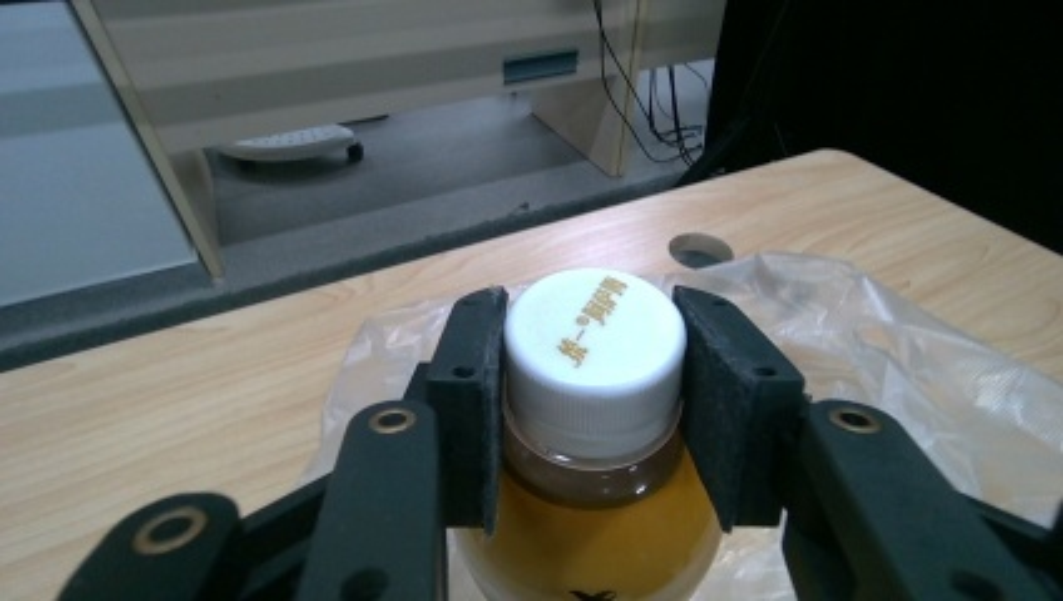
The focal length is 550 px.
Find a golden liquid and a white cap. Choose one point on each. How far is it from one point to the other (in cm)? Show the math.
Golden liquid: at (633, 552), depth ≈ 8.4 cm
White cap: at (595, 334), depth ≈ 8.8 cm
Offset across the image ≈ 3.4 cm
Depth offset = 8.8 − 8.4 = 0.4 cm
Total distance = √(offset across the image² + depth offset²) = √(3.4² + 0.4²) = 3.4 cm
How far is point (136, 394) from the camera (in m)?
0.313
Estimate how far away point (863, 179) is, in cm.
51.1
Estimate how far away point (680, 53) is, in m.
1.564
